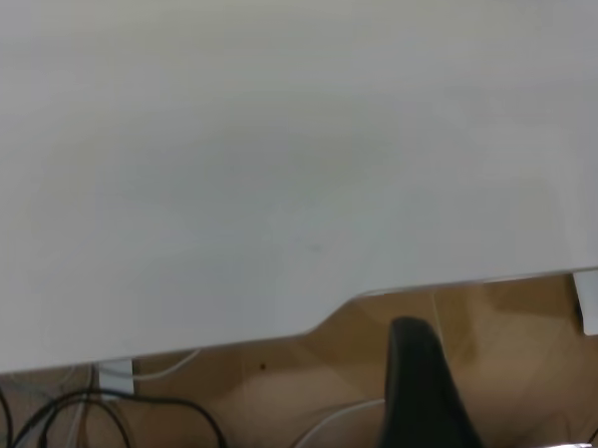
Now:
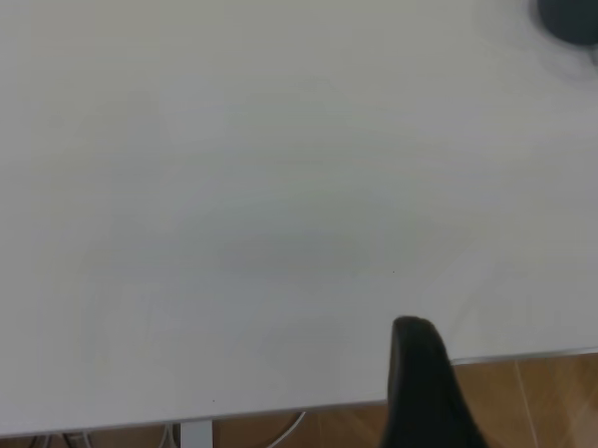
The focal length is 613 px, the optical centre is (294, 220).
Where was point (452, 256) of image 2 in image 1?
[366, 187]
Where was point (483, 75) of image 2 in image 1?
out of view
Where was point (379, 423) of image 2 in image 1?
on the gripper
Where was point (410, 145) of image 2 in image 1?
[328, 67]
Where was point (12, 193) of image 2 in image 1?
out of view
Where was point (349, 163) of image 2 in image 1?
[263, 86]
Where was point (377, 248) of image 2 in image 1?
[291, 178]
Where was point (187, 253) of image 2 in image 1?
[84, 183]
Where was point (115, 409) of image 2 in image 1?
[10, 352]
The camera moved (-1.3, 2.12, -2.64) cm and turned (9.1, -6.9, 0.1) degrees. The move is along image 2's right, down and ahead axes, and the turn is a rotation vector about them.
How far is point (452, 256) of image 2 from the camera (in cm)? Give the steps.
Match in image 1: (366, 187)
Lens distortion: small
With the camera's turn undone = (366, 187) rotated by (-9.1, 6.9, -0.1) degrees = (443, 285)
Parallax in y = 285 − 256 = 29 px
Pixels from centre = 285 − 220 = 65 px
Depth = (focal length × move down − pixels from centre × move ahead) / parallax = (613 × 2.12 − 65 × (-2.64)) / 29 = (1299.56 − (-171.6)) / 29 = 1471.16 / 29 = 50.7 cm
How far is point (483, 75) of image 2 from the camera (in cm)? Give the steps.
Match in image 1: out of view, so can't triangulate
Depth ≈ 57.7 cm
